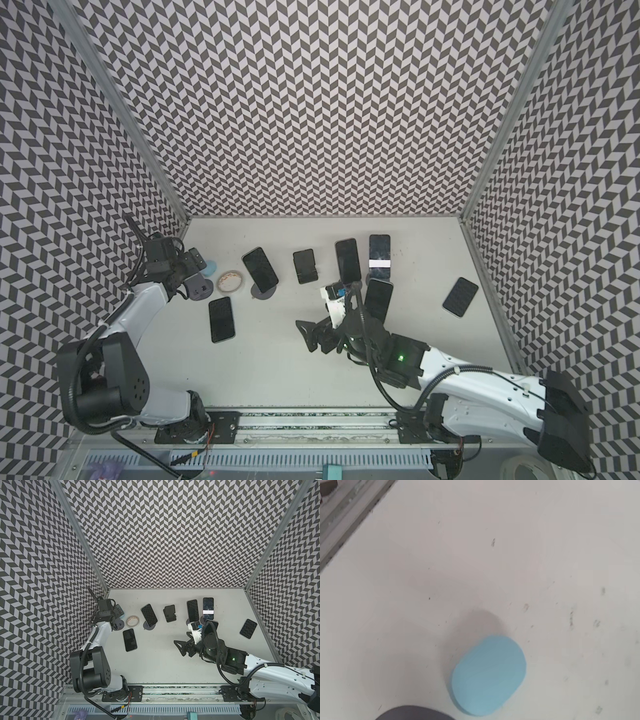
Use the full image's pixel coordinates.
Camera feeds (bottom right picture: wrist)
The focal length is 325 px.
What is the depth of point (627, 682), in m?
0.273
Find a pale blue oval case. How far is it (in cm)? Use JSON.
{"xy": [488, 674], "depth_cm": 23.1}
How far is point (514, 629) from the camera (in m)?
0.275
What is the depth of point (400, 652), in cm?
25.4
